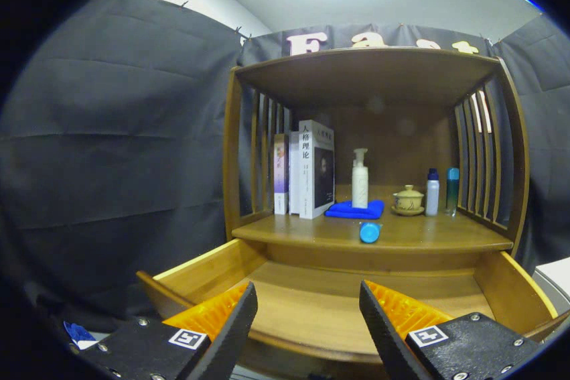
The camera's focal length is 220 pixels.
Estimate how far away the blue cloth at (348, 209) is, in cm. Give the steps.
True size ≈ 14.0 cm
Edges: (328, 209), (383, 209)
Size in pixels = 383 - 328 = 55 px
Distance = focal length × true size / size in pixels = 220 × 14.0 / 55 = 56.0 cm
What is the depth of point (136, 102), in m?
0.645
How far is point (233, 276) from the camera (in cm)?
38.1
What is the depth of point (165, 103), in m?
0.782
